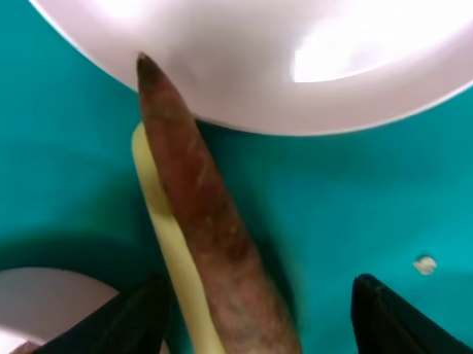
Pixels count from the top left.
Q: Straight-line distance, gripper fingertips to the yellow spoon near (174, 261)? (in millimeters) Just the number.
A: 36
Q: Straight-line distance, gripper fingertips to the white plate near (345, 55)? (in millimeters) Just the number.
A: 80
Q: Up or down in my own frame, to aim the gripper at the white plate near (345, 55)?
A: up
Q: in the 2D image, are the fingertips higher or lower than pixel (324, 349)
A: higher
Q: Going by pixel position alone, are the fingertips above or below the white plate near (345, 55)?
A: below
